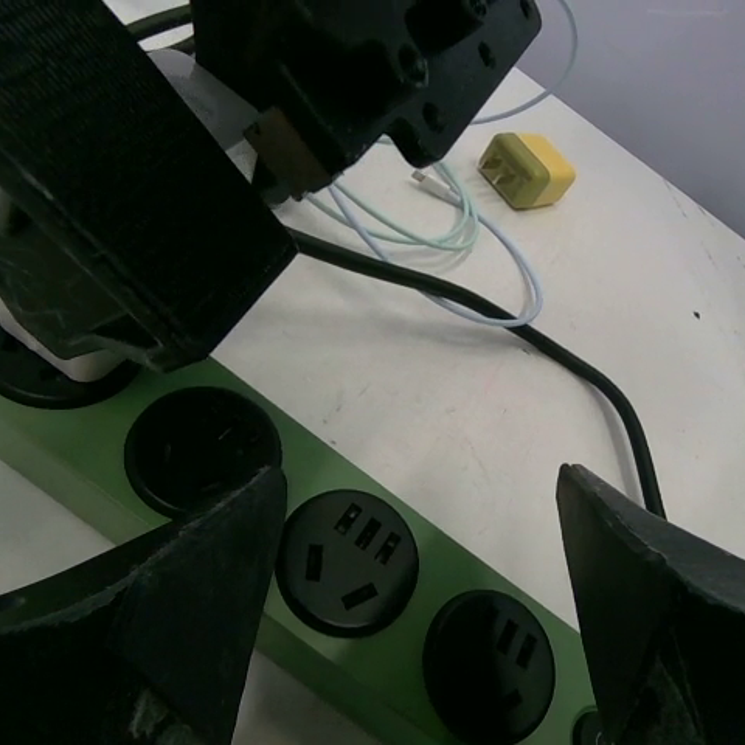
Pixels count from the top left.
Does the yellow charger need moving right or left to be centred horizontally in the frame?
left
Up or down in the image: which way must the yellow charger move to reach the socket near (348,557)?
down
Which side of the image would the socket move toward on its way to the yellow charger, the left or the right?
right
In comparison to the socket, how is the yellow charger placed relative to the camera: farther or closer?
farther
